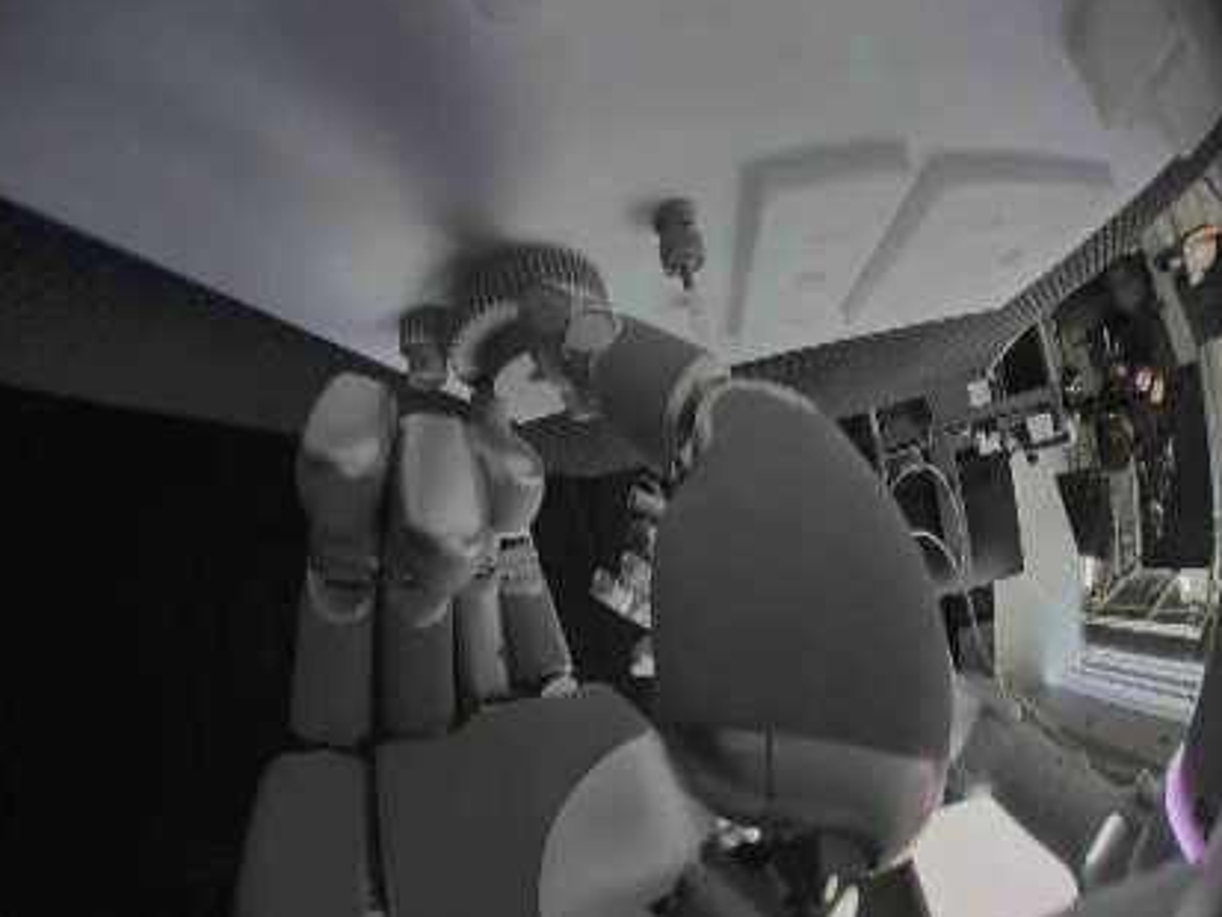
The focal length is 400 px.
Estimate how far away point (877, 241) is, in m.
0.117
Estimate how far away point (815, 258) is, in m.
0.127
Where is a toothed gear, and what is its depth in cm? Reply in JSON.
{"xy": [483, 335], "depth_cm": 12.8}
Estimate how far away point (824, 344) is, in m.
0.243
